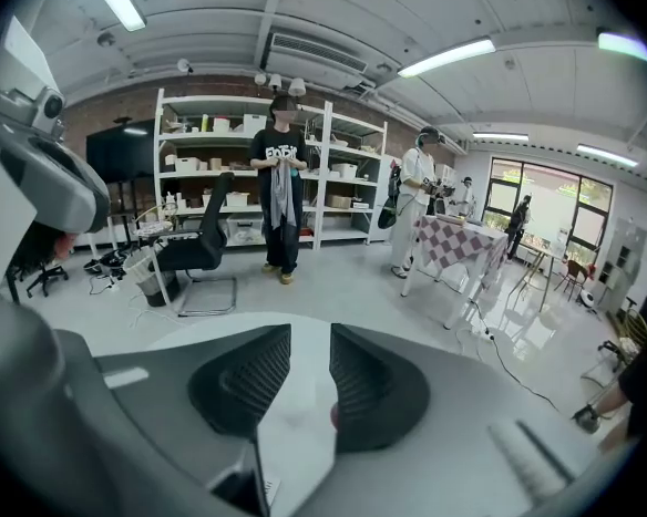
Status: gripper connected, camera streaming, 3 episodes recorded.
Which of the surface at (x=356, y=112) and the person seen at (x=284, y=187) is at the front, depth-wise? Reply in plain English.
Going with the person seen at (x=284, y=187).

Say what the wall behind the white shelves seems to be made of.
Brick

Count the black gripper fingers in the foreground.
Two

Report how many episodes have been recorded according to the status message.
The status message says 3 episodes have been recorded.

Please report the distance between the lens and the surface at (x=433, y=288). Reply in plain English.
Depth: 1.81 m.

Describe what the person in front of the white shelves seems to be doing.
They seem to be handling a piece of grey cloth, perhaps folding it or holding it up.

Order the surface at (x=278, y=175) and the surface at (x=258, y=257) by distance to the camera: which is closest? Reply in plain English.
The surface at (x=278, y=175) is closer.

